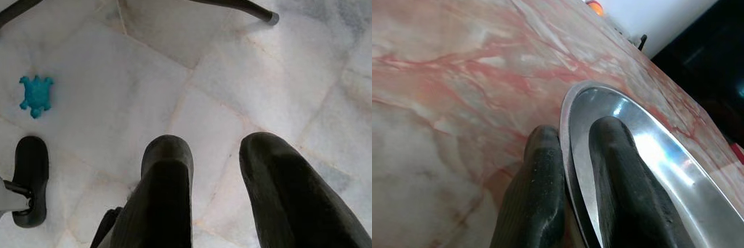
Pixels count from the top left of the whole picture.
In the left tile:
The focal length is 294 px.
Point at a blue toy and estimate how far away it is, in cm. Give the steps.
Pixel: (36, 94)
Opposite edges: (36, 75), (37, 118)
Span in the image = √((37 - 36)² + (118 - 75)²) = 43 px
True span ≈ 9.2 cm
Distance from the camera = focal length · true span / span in the image = 294 · 9.2 / 43 = 62.9 cm
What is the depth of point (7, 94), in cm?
64.5
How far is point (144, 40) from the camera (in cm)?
63.9
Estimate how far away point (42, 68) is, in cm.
64.2
